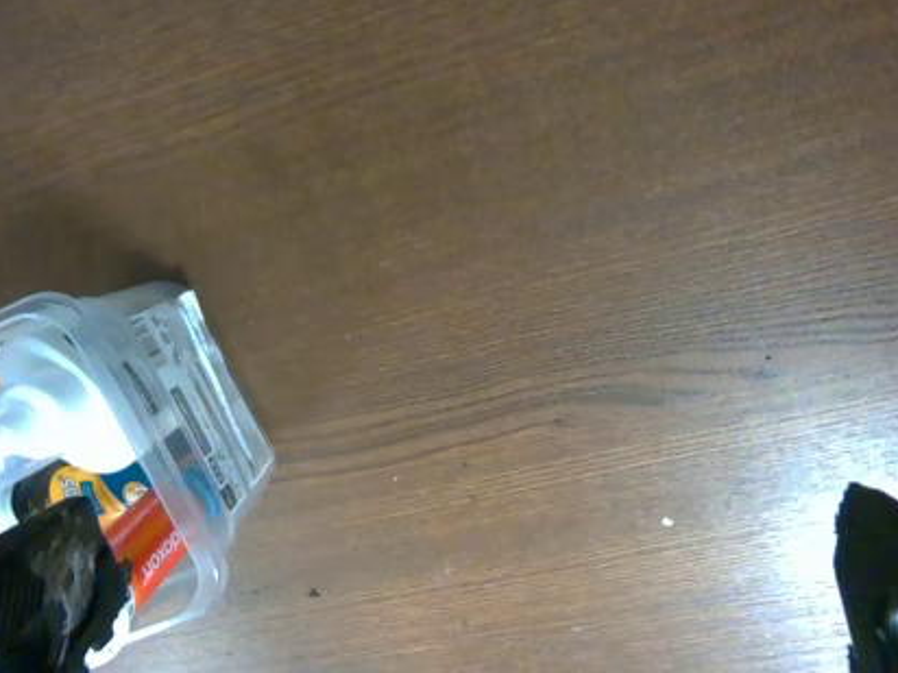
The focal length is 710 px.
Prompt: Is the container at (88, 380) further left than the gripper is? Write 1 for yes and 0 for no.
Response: 1

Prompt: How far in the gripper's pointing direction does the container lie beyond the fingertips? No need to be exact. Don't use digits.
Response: one hundred thirty-six millimetres

